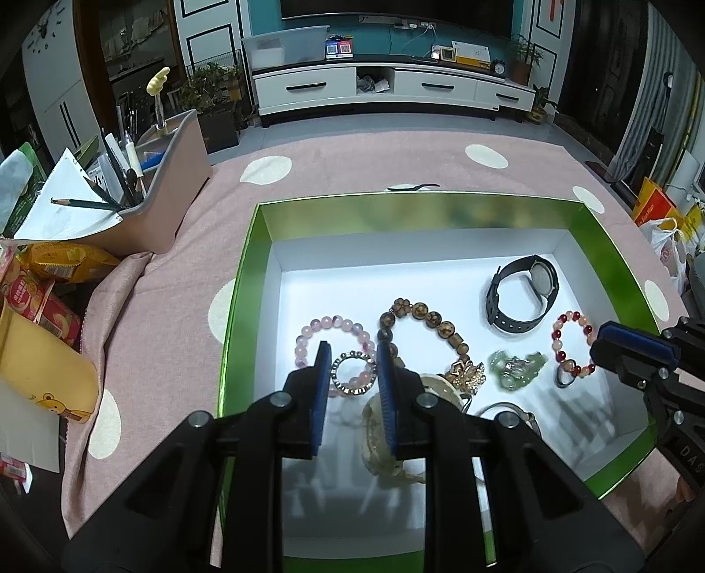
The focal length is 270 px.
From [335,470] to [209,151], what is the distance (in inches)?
66.85

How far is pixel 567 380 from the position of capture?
15.3 cm

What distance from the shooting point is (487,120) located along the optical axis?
160.0 centimetres

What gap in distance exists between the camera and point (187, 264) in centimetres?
23.3

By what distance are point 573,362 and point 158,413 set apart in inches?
12.98

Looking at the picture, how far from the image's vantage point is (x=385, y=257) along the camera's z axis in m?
0.216

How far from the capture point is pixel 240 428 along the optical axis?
0.071 metres

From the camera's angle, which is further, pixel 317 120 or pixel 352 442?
pixel 317 120

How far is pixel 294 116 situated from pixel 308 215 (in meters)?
1.663

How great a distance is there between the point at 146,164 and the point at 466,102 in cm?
195.9

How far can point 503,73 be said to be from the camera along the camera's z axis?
1375mm

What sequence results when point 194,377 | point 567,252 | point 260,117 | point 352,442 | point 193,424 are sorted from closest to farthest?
point 193,424, point 352,442, point 194,377, point 567,252, point 260,117

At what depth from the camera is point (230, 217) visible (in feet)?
0.888

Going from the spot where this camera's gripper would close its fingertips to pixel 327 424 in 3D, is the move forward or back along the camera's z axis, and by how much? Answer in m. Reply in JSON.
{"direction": "forward", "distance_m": 0.020}

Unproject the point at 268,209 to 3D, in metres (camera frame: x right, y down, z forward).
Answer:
(-0.055, -0.046, 0.167)

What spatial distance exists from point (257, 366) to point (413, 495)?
122 millimetres

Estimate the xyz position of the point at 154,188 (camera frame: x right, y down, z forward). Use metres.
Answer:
(-0.199, -0.092, 0.209)

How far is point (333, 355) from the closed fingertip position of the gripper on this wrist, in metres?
0.053

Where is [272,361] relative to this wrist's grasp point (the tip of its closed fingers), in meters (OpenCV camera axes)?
(-0.052, 0.019, 0.038)

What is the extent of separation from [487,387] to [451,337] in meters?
0.045

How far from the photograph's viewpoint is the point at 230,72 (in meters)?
1.186

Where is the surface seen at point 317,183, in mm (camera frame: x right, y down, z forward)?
(-41, -113, 302)

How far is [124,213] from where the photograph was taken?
188 millimetres

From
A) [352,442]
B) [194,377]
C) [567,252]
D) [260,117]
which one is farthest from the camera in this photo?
[260,117]

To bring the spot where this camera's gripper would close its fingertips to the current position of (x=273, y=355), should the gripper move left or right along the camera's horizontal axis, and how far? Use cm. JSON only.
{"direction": "left", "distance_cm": 5.3}

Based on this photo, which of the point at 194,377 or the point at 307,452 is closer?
the point at 307,452
